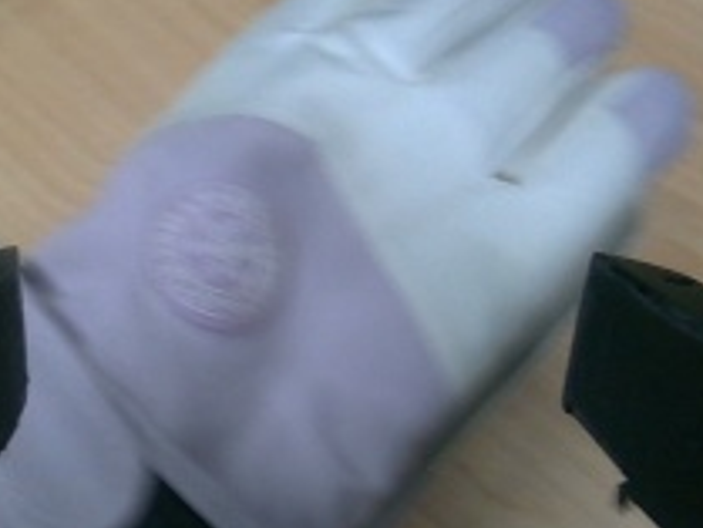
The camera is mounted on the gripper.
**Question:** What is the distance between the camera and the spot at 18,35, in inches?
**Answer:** The spot at 18,35 sits about 10.3 in away.

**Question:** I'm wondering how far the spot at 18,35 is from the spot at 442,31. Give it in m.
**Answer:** 0.172 m

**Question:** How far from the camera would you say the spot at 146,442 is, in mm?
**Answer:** Looks like 132 mm.

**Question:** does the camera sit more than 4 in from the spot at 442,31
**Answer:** Yes

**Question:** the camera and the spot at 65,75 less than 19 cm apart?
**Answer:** No

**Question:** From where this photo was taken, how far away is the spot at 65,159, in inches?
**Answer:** Estimated at 9.3 in.

